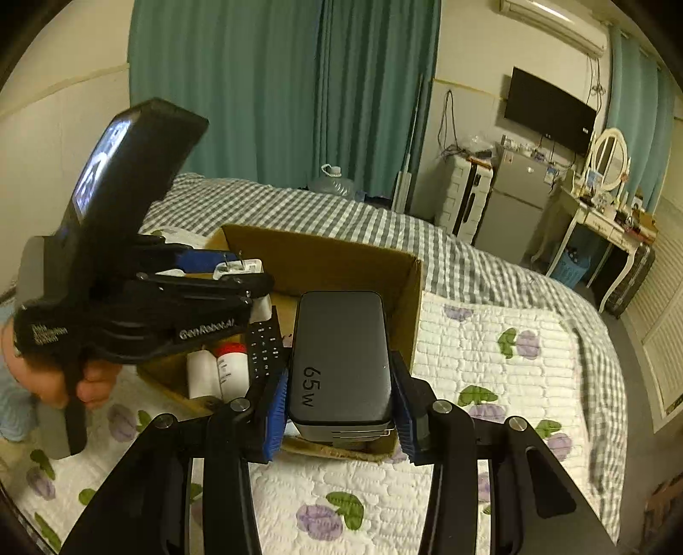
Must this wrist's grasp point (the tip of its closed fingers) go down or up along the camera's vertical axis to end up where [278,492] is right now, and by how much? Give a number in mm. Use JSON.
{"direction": "down", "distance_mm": 162}

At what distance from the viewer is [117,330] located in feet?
0.239

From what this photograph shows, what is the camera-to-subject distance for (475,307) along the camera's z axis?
1.102 feet

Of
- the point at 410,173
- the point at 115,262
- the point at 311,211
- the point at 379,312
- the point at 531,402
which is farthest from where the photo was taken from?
the point at 410,173

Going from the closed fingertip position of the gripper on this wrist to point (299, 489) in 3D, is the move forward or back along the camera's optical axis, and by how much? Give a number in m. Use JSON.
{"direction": "forward", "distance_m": 0.067}

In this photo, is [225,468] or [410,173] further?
[410,173]

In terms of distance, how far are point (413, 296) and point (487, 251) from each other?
1.702m

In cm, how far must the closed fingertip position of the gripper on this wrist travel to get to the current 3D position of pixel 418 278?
13.2

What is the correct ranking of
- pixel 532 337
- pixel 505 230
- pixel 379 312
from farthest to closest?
pixel 505 230
pixel 532 337
pixel 379 312

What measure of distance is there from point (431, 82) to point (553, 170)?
1042 millimetres

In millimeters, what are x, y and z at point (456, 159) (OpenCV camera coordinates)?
(689, -761, 1341)

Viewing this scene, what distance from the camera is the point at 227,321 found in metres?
0.122

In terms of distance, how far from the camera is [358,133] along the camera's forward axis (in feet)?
6.135

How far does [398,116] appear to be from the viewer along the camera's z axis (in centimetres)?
169.7

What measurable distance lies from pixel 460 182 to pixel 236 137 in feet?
4.389

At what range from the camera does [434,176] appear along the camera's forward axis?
6.006ft

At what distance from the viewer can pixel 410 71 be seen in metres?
1.424

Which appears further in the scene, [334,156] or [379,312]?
[334,156]

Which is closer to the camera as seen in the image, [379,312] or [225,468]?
[225,468]

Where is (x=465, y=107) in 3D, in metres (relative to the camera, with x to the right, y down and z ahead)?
(0.883, -1.276, 1.404)

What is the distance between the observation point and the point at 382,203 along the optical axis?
2.186 metres

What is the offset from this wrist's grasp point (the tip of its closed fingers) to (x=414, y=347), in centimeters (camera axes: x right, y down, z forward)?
(5.4, 0.9, 5.8)

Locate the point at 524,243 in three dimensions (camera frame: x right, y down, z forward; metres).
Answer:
(1.267, -0.295, 1.480)

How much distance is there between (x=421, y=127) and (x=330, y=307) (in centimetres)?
203.7

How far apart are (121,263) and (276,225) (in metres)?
0.368

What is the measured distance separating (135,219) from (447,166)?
1.824m

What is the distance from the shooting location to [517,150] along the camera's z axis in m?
1.204
